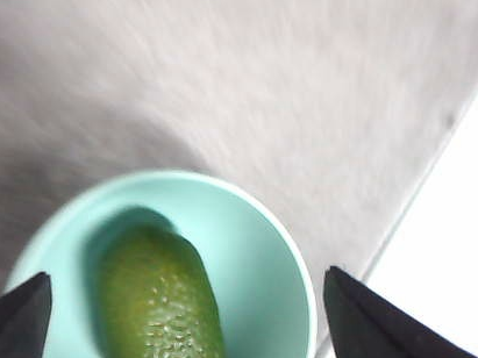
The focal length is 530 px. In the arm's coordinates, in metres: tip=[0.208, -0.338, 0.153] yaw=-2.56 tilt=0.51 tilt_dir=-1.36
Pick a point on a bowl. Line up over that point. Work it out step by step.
Bowl: at (263, 287)
Spot straight below the gripper: (148, 257)
Error right in the picture ≈ 0.053 m
Error up in the picture ≈ -0.014 m
Picture right, in the arm's axes = (cos(yaw), sin(yaw)) = (cos(-2.56), sin(-2.56)) = (-0.836, -0.549)
Picture up, in the arm's axes = (-sin(yaw), cos(yaw)) = (0.549, -0.836)
Move = error right × picture right + error up × picture up = 0.053 × (-0.836, -0.549) + (-0.014) × (0.549, -0.836) = (-0.052, -0.017) m
Goal = tip + move = (0.208, -0.338) + (-0.052, -0.017) = (0.156, -0.355) m
Length of the move = √((-0.052)² + (-0.017)²) = 0.055 m
Lined up before moving (within 0.02 m)? 0.055 ≥ 0.02, so no
